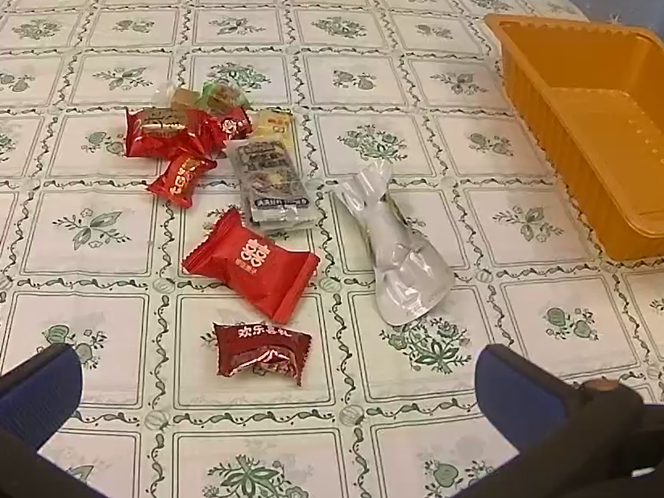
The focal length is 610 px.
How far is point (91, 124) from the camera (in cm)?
46.0
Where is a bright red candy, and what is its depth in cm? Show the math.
Location: (270, 273)
Opposite edges: (207, 237), (302, 291)
Apparent span = √((302 − 207)² + (291 − 237)²) = 109 px
Physical span ≈ 6.4 cm
Depth = focal length × physical span ÷ apparent span = 610 × 6.4 ÷ 109 = 35.8 cm
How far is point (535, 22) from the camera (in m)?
0.51
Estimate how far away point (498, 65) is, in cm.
56.5
